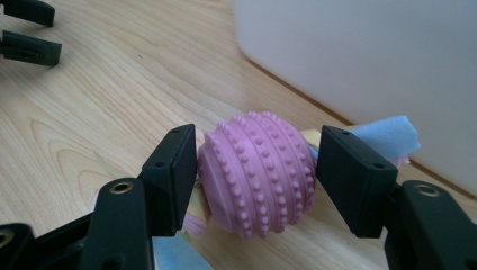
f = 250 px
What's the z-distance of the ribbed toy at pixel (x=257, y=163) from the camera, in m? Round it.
0.09 m
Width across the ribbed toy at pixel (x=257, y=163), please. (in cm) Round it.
5 cm
